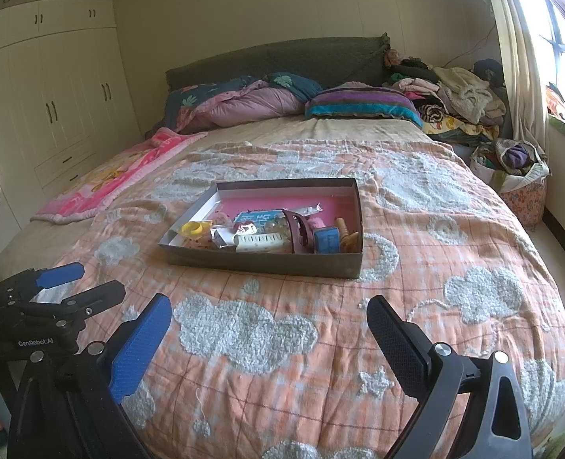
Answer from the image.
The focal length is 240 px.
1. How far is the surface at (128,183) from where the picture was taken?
76.6 centimeters
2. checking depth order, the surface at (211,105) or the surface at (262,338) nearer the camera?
the surface at (262,338)
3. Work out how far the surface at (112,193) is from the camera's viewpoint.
69.1 centimeters
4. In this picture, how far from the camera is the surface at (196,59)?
196.5 centimeters
